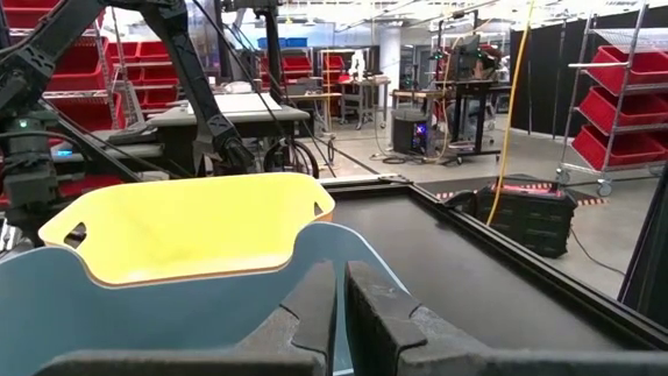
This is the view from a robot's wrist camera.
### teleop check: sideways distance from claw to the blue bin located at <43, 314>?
21.8 centimetres to the left

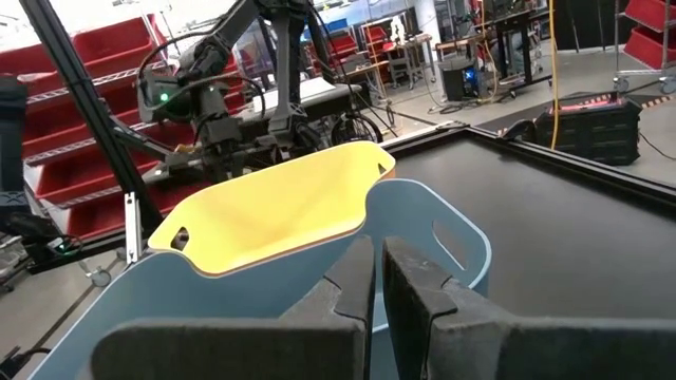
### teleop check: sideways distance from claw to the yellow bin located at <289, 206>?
9.4 centimetres to the left

